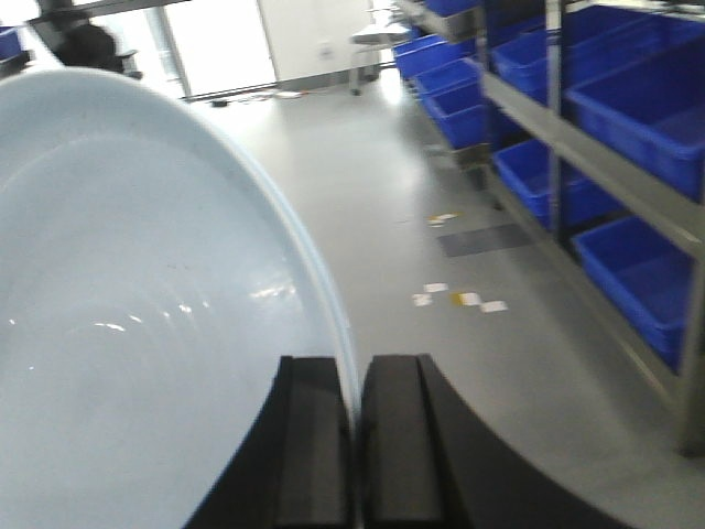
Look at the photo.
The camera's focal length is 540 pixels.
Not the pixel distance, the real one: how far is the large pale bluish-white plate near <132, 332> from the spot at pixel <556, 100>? 149.3 centimeters.
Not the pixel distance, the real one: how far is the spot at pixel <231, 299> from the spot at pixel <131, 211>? 4.1 centimeters.
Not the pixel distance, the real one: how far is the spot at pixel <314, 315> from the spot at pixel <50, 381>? 9.0 centimeters.
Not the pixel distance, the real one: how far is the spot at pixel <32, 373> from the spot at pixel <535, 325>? 159.2 centimeters.
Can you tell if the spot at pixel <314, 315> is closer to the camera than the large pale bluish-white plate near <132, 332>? Yes.
